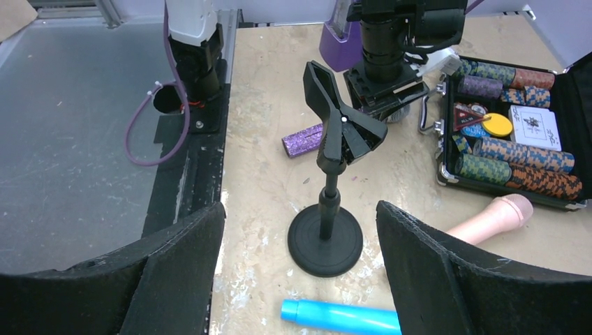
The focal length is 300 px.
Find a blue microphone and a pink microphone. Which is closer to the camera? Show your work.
Blue microphone: at (336, 316), depth ~ 36.8 cm
Pink microphone: at (491, 218), depth ~ 42.2 cm
Depths: 36.8 < 42.2
Closer to the camera: blue microphone
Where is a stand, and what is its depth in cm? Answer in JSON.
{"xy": [327, 243], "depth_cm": 43.1}
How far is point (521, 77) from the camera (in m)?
0.561
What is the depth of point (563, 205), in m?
0.440
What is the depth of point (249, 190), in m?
0.496
